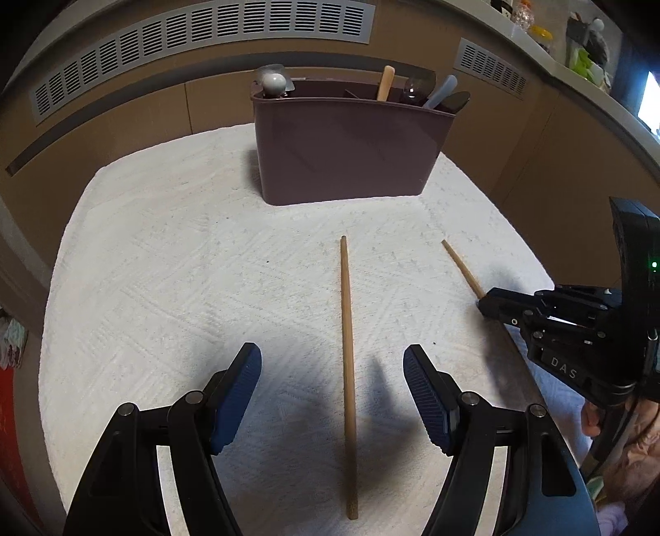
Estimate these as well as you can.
Depth reading at the maroon utensil holder at pixel [347, 153]? -> 7.7 inches
Checking: how far is the point at [510, 177] from my camera right now? -> 24.2 inches
Looking at this photo, what's the depth of the point at [518, 299]? -> 6.1 inches
How far off is the point at [168, 170] from whoever took this picture? -> 9.9 inches
How far does the point at [368, 393] lie from the point of view of this shot? -> 5.6 inches
Quick one: depth of the point at [294, 297]? -> 6.9 inches
Please estimate how far the maroon utensil holder at pixel [347, 153] lies from the point at [466, 83]. -> 17.5 inches
Distance from the point at [368, 393] to the point at [518, 299]? -> 5.2 inches
